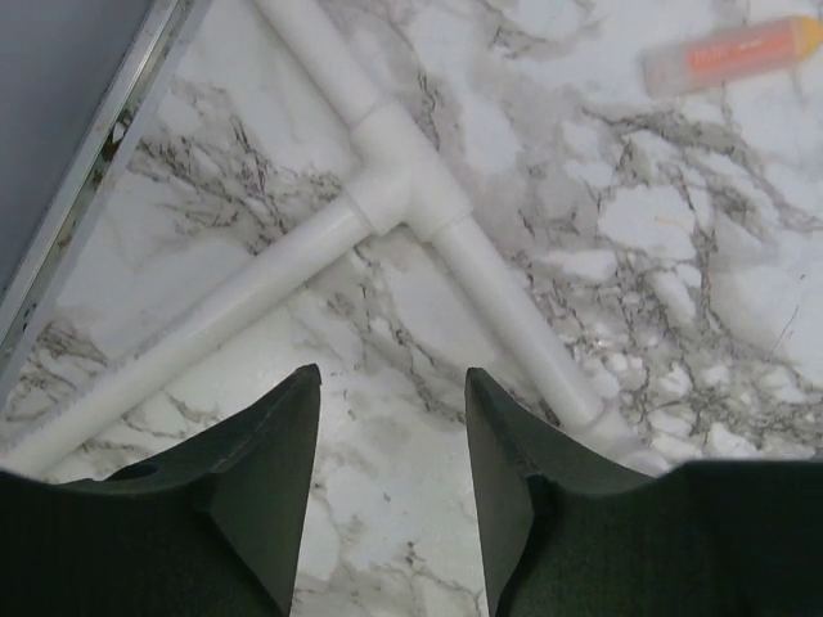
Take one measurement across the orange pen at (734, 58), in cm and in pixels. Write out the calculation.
Actual span ≈ 2.7 cm
Opposite edges: (728, 30), (739, 78)
Span in pixels = √((739 - 728)² + (78 - 30)²) = 49 px
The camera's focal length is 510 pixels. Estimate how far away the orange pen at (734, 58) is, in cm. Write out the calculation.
Depth = focal length × actual span / span in pixels = 510 × 2.7 / 49 = 28.1 cm
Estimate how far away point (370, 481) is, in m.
0.295
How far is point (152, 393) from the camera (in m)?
0.287
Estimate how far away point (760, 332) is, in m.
0.289
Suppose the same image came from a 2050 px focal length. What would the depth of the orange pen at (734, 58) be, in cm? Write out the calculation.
Depth = focal length × actual span / span in pixels = 2050 × 2.7 / 49 = 113.0 cm
